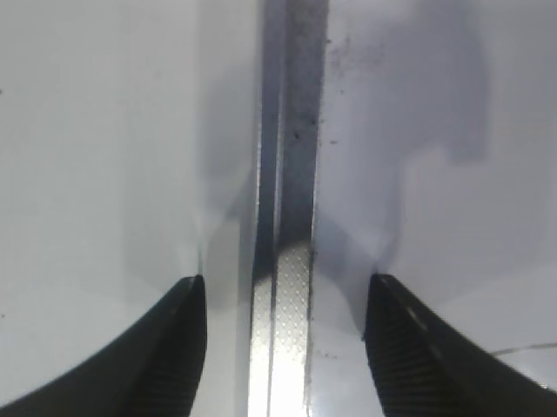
Q1. What is the depth value of the point at (44, 336)?
1. 236 mm 2. 128 mm
A1. 2

Q2. What's the z-distance of the point at (291, 271) from the camera?
1. 128 mm 2. 58 mm 3. 86 mm
A2. 1

Q3. For this image, determine the depth of the point at (332, 268).
1. 129 mm 2. 87 mm
A3. 1

Q4. depth from camera for the point at (202, 275)
1. 127 mm 2. 260 mm 3. 533 mm 4. 1094 mm
A4. 1

